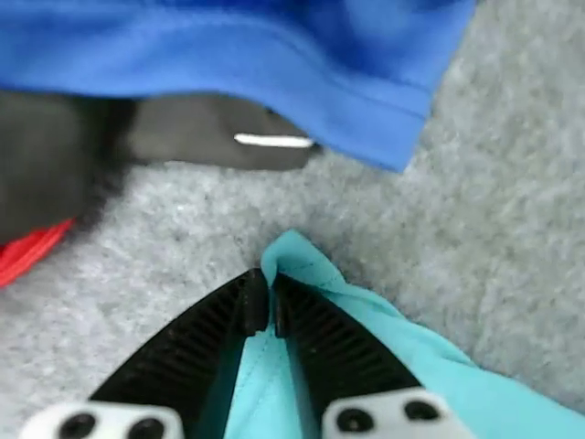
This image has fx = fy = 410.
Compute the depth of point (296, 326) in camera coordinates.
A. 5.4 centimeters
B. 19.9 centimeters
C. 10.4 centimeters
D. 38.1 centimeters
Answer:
C.
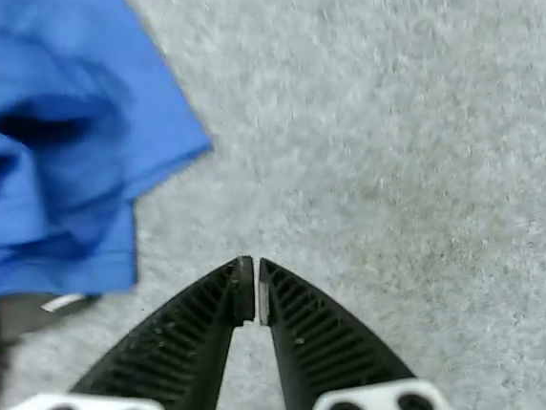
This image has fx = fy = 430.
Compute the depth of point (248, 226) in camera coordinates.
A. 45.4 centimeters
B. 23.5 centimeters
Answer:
B.
